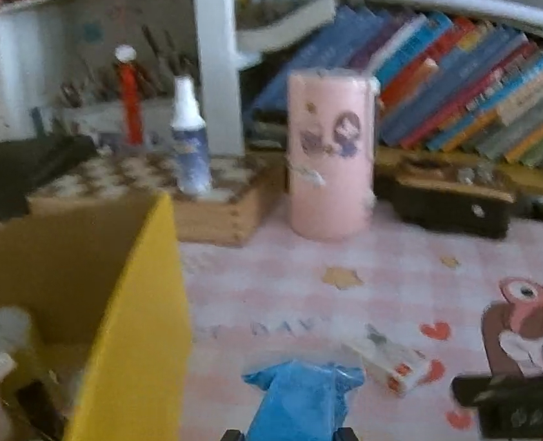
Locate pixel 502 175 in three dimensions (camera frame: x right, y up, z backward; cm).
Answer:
(25.9, 6.1, -50.3)

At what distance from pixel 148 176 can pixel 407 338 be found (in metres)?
0.349

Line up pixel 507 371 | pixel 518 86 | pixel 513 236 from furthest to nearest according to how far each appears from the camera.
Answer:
pixel 518 86 > pixel 513 236 > pixel 507 371

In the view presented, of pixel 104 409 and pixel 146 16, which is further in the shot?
pixel 146 16

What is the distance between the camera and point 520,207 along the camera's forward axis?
539 mm

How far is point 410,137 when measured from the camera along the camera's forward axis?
61.6 cm

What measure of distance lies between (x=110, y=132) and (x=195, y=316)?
1.702ft

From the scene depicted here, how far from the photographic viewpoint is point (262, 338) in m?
0.347

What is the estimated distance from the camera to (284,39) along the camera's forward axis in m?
0.565

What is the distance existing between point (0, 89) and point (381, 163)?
2.091ft

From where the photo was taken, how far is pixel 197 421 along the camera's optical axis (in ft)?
0.906

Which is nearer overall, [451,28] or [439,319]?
[439,319]

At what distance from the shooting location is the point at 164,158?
59.9 cm

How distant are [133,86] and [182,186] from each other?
220mm

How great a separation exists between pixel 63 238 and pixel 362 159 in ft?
0.901

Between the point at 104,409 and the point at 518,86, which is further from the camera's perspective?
the point at 518,86

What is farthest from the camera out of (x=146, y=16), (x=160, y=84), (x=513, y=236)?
(x=146, y=16)

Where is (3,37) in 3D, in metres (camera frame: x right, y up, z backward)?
(-0.443, 0.332, -0.682)

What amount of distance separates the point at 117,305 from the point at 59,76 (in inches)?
31.30

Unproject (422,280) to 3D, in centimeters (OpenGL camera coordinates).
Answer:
(13.3, -5.0, -41.0)

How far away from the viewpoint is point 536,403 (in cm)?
15.4

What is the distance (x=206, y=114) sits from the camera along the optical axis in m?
0.585

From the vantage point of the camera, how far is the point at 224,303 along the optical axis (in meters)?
0.390
